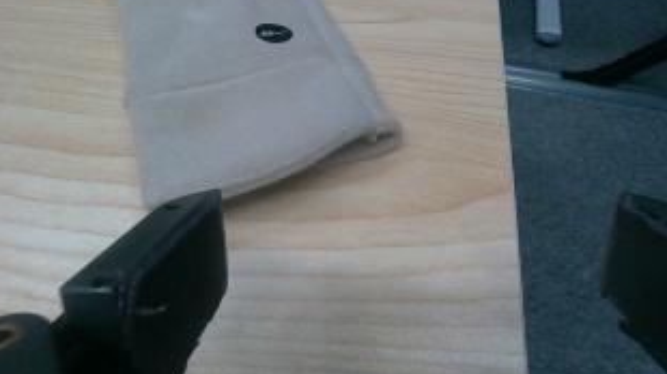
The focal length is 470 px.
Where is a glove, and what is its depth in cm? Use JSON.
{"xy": [252, 99], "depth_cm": 16.3}
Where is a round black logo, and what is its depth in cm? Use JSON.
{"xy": [272, 33], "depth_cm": 18.6}
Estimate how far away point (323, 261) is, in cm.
13.6
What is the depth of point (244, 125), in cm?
15.6
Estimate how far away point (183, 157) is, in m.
0.149
